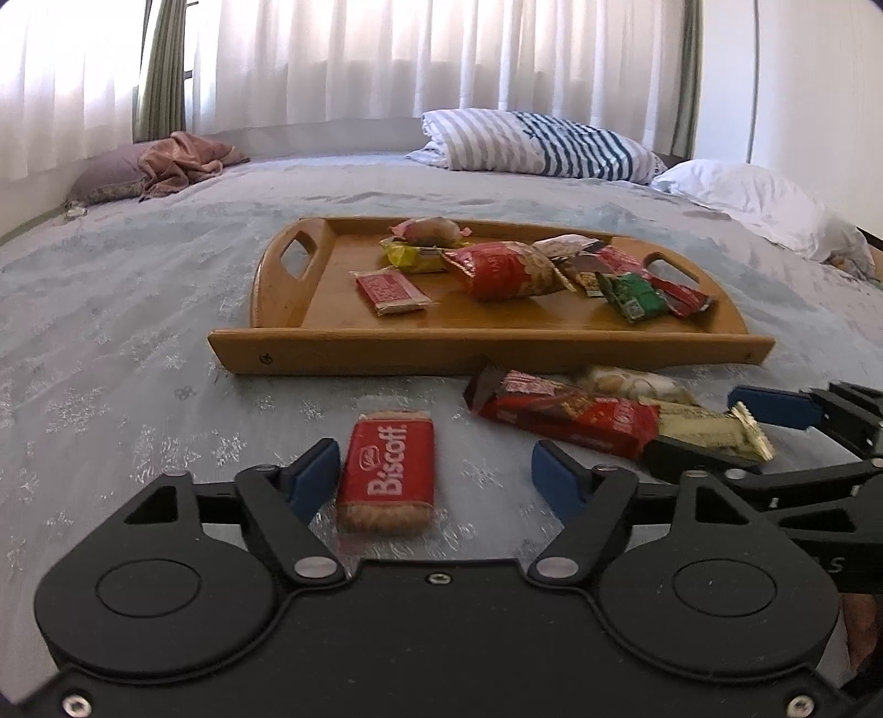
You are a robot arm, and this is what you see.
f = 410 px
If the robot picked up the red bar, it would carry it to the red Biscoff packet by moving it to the left in the frame.
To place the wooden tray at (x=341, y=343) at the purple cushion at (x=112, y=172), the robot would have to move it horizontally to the left in the image.
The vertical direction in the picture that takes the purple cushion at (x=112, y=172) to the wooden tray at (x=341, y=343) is down.
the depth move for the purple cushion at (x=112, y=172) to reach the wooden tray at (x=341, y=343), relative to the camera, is closer
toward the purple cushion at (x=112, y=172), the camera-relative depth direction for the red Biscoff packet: farther
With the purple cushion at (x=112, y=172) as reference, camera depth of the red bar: closer.
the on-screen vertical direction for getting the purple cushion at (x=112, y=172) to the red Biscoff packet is down
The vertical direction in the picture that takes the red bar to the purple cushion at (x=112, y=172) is up.
